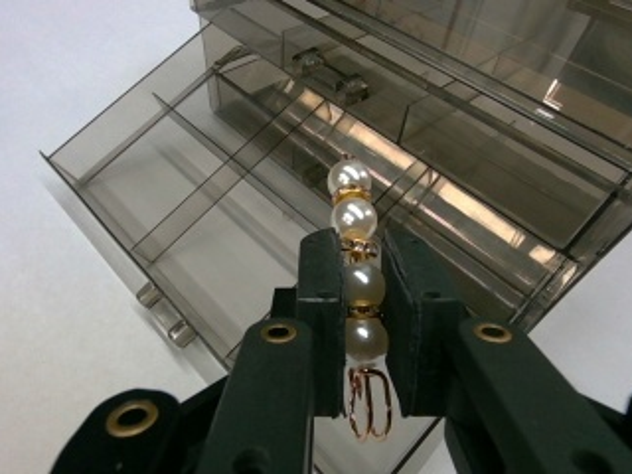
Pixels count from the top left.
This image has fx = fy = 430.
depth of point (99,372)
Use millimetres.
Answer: Around 180 mm.
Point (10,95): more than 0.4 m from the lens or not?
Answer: no
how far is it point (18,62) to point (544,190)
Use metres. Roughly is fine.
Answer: About 0.37 m apart.
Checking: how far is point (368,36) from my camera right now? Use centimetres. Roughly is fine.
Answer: The camera is 17 cm from point (368,36).
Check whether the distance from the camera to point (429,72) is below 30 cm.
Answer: yes
